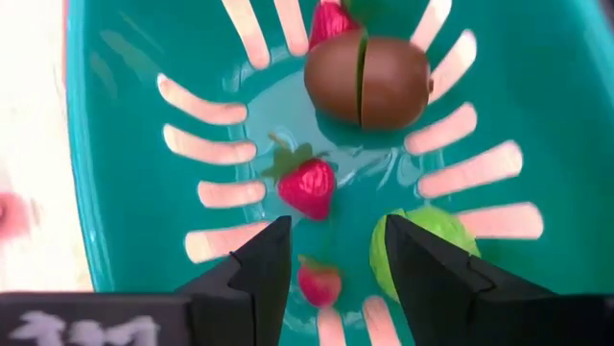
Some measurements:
Comparing how far the brown kiwi near (366, 82) and the point at (102, 90) are from the camera, the nearer is the point at (102, 90).
Along the camera's viewing axis, the point at (506, 155) is 13.4 centimeters out.
Looking at the point at (412, 308) and the point at (338, 144), the one further back is the point at (338, 144).
As the crow flies, the point at (412, 308) to the brown kiwi near (366, 82) is 9.4 centimeters.
